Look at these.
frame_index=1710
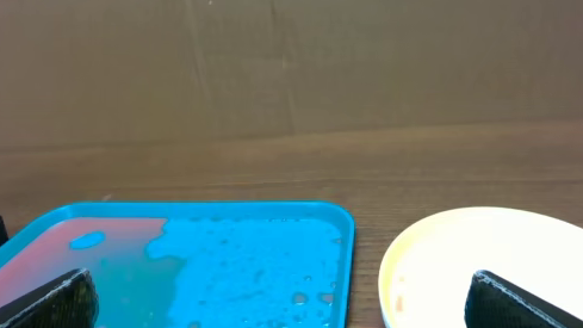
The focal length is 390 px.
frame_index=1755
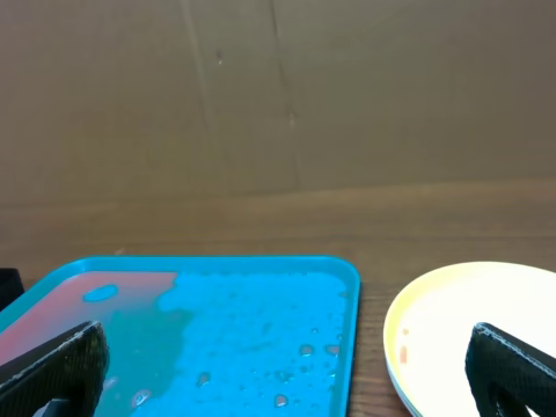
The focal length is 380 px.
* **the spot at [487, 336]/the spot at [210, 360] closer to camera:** spot at [487, 336]
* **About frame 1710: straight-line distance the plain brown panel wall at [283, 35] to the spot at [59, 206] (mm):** 418
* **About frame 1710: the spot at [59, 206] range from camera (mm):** 553
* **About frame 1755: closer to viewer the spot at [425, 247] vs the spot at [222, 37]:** spot at [425, 247]
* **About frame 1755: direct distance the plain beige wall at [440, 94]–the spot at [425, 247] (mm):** 237
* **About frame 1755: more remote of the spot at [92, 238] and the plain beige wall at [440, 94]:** spot at [92, 238]
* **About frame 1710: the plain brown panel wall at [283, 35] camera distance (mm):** 585
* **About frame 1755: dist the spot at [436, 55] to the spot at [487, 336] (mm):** 520
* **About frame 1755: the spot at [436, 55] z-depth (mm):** 513
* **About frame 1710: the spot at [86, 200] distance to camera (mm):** 555
